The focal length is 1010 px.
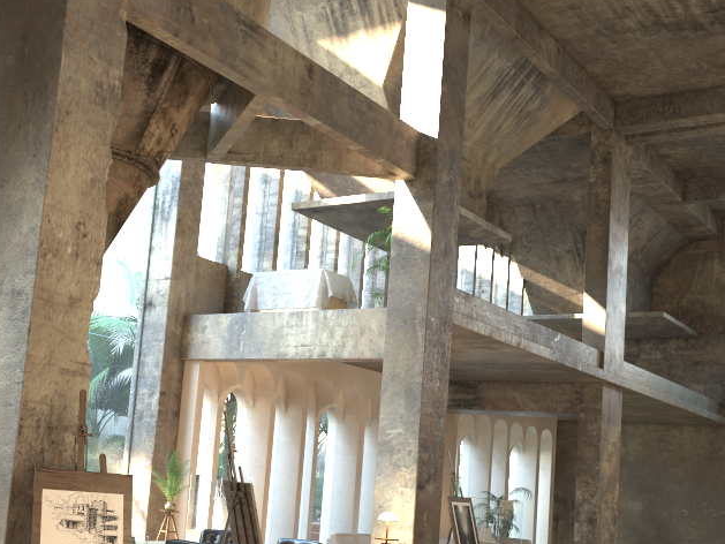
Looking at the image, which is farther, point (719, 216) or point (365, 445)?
point (719, 216)

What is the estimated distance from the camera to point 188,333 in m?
15.9

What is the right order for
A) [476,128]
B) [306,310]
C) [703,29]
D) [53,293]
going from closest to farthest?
[53,293], [306,310], [703,29], [476,128]

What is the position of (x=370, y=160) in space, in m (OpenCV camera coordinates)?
(0.10, -1.47, 13.69)

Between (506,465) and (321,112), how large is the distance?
615 inches

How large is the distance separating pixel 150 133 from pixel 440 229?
173 inches

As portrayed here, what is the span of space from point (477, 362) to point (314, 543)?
6.75 meters

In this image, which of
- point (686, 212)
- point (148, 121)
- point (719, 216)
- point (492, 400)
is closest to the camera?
point (148, 121)

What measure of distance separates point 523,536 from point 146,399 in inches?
568

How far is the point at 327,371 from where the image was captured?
18.8 metres

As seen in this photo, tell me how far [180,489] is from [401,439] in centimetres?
431

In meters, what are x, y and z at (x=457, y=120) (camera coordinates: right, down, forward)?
(1.28, -2.06, 14.21)

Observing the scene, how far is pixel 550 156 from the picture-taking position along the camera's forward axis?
22172 millimetres

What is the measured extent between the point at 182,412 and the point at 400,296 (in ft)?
14.6

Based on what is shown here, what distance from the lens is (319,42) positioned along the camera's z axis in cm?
1649

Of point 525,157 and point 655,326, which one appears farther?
point 655,326

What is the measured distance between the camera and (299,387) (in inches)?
717

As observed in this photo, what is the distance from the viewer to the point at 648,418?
1047 inches

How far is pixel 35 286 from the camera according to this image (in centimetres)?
706

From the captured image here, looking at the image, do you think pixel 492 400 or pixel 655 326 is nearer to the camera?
pixel 492 400

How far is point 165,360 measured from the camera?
15570 mm

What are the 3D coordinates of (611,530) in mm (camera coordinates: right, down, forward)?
(4730, 4936, 19426)

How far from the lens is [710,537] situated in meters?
26.4
